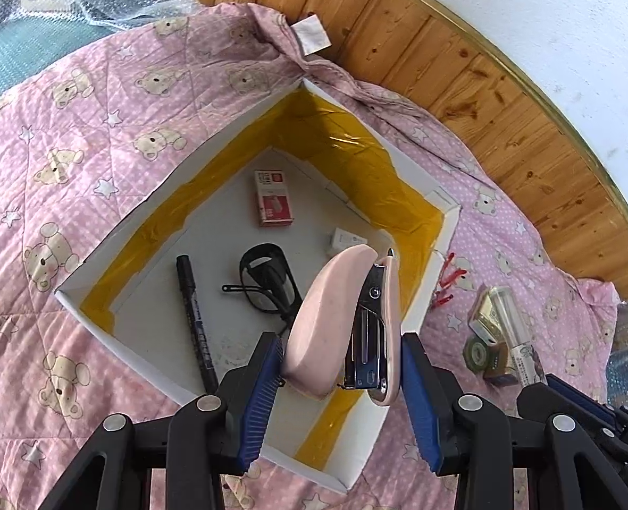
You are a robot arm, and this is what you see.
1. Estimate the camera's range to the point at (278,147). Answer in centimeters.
Around 40.0 cm.
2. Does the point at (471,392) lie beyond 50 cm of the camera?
No.
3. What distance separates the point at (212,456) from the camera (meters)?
It's roughly 0.064 m from the lens.
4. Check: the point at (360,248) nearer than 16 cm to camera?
Yes.
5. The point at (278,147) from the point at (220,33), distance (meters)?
About 0.235 m.
